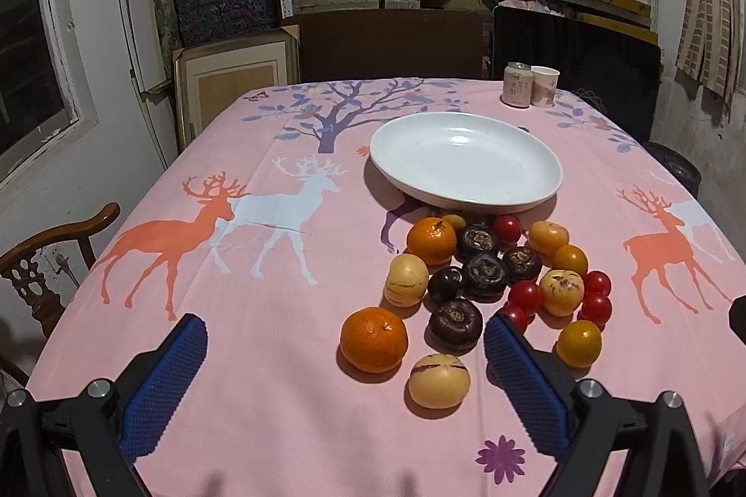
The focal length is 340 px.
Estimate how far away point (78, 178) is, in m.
1.02
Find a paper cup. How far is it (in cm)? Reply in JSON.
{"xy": [543, 75], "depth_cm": 58.0}
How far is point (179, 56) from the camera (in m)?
1.41
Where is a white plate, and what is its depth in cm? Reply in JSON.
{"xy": [452, 159], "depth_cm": 44.7}
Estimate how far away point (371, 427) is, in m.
0.19
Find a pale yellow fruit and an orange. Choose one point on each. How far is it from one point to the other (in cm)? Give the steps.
Pale yellow fruit: pixel (409, 274), depth ≈ 25.6 cm
Orange: pixel (372, 333), depth ≈ 21.2 cm
Gap across the image ≈ 4.5 cm
Depth gap = 25.6 − 21.2 = 4.4 cm
Total distance = √(gap across the image² + depth gap²) = √(4.5² + 4.4²) = 6.3 cm
